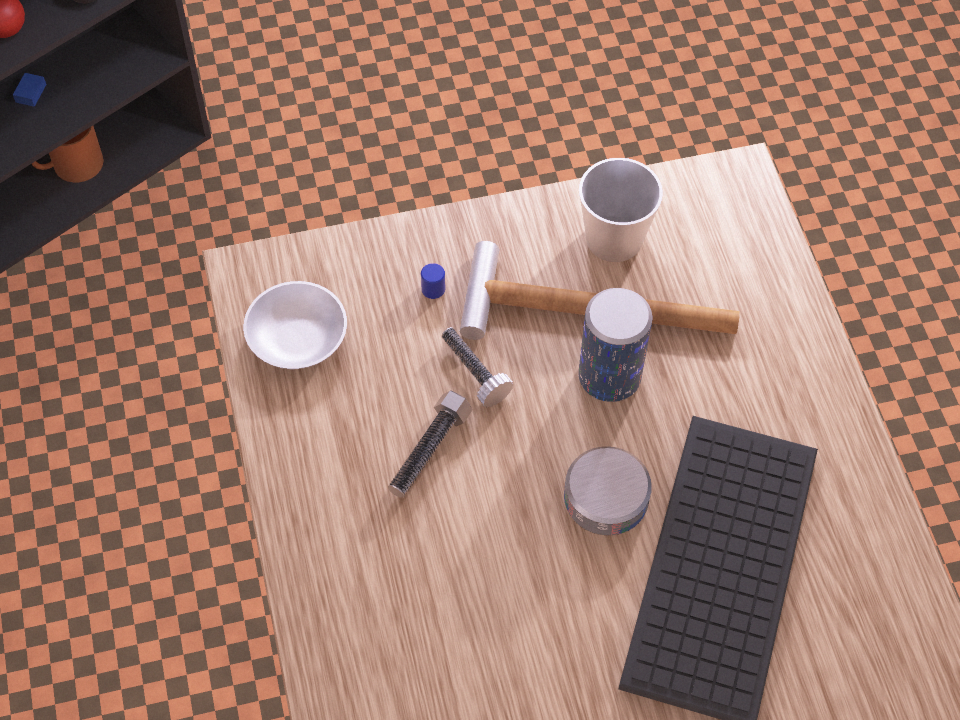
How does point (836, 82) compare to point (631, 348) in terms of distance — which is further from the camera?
point (836, 82)

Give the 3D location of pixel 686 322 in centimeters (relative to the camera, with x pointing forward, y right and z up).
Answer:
(169.9, 21.8, 4.0)

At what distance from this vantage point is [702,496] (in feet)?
5.236

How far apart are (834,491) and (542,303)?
0.359 metres

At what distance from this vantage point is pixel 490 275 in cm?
172.3

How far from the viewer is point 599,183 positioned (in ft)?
5.709

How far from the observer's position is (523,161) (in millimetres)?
2977

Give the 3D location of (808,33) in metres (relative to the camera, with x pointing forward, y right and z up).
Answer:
(3.143, 0.641, 0.637)

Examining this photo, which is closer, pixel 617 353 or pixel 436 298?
pixel 617 353

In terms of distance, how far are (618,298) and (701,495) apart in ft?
0.695

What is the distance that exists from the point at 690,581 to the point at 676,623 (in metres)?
0.046

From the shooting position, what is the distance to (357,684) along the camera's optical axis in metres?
1.512

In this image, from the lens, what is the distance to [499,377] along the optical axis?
5.388 ft

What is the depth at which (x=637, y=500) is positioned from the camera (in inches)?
61.94

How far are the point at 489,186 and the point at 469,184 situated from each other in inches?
1.45

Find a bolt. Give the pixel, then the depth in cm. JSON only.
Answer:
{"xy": [446, 417], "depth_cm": 163.2}

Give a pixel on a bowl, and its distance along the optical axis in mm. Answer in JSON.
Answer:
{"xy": [295, 325], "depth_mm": 1710}

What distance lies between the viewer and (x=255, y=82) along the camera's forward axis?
3.069 meters

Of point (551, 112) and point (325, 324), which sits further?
point (551, 112)
